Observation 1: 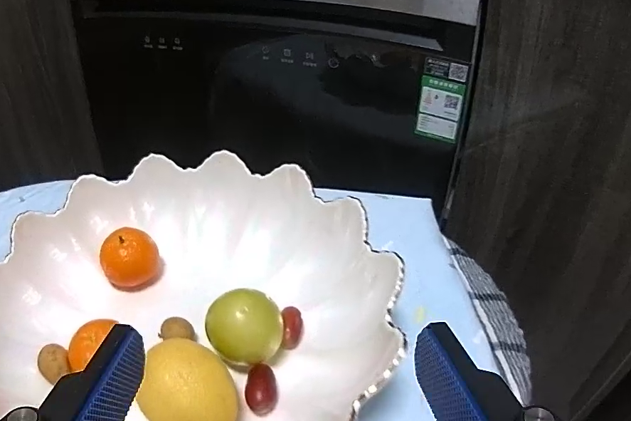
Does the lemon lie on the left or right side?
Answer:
Left
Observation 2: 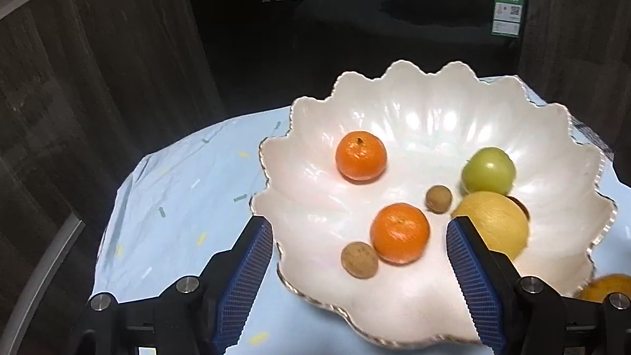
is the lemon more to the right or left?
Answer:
Right
